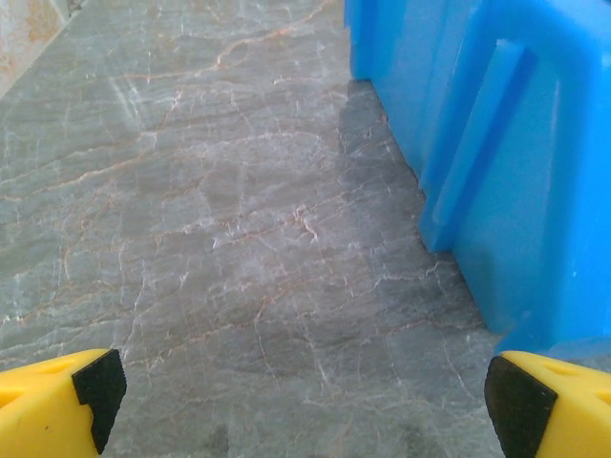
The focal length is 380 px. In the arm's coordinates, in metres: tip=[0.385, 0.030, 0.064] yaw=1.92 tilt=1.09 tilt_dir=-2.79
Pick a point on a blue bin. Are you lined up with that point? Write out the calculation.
Blue bin: at (493, 88)
Spot straight below the gripper: (309, 412)
Error right in the image: about 0.051 m
Error up in the image: about 0.061 m
Image right, in the arm's axes = (cos(yaw), sin(yaw)) = (cos(1.92), sin(1.92)) = (-0.342, 0.940)
Image up, in the arm's axes = (-sin(yaw), cos(yaw)) = (-0.940, -0.342)
Move = error right * image right + error up * image up = 0.051 * (-0.342, 0.940) + 0.061 * (-0.940, -0.342) = (-0.075, 0.027) m
Goal = tip + move = (0.385, 0.030) + (-0.075, 0.027) = (0.310, 0.057) m
Length of the move = sqrt((-0.075)^2 + 0.027^2) = 0.080 m
Lined up (within 0.02 m)? 0.080 >= 0.02, so no
